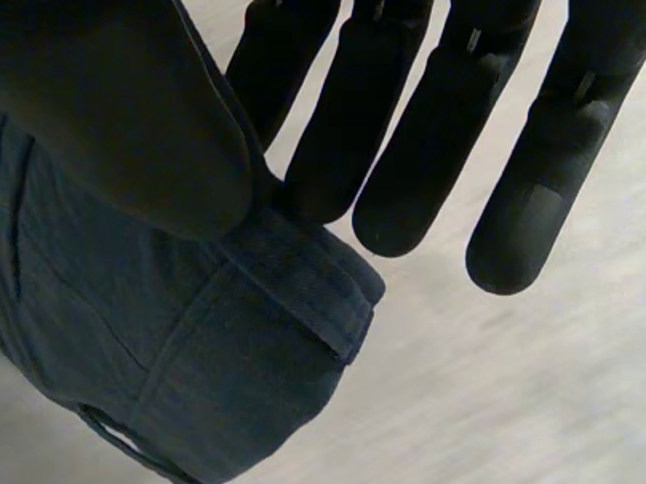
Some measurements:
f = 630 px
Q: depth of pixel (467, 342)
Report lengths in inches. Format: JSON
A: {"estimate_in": 22.9}
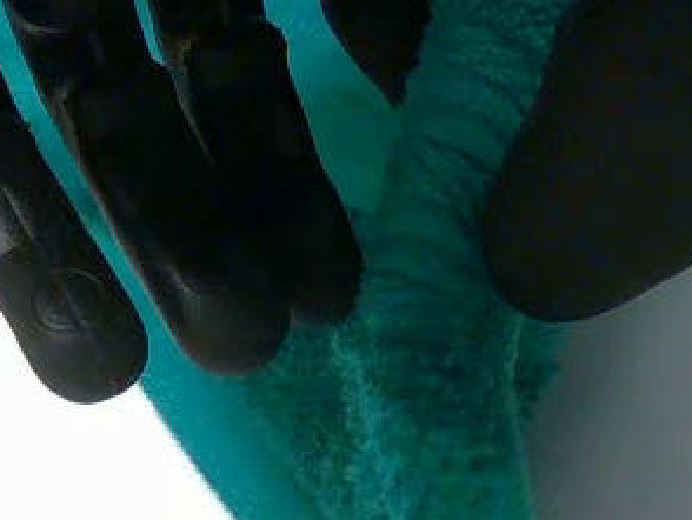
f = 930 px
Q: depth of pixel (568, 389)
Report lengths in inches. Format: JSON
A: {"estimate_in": 7.1}
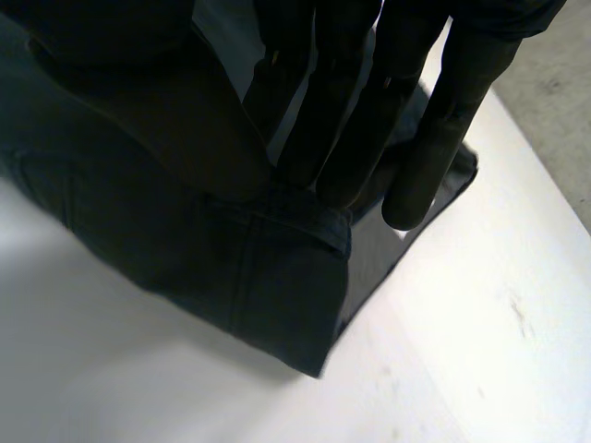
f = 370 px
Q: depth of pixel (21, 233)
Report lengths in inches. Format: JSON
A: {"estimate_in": 5.7}
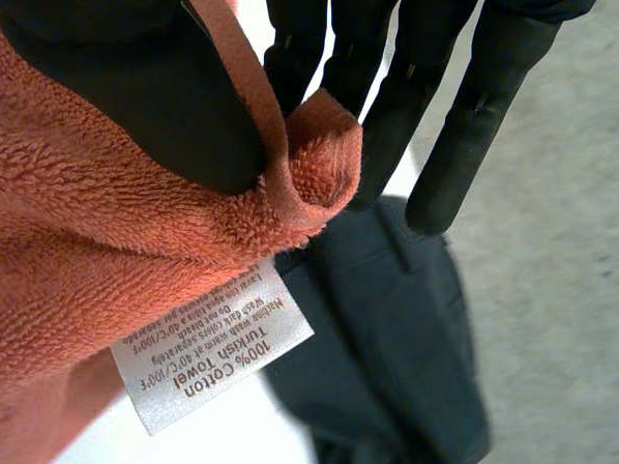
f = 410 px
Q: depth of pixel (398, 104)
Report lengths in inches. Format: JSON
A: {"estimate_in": 4.9}
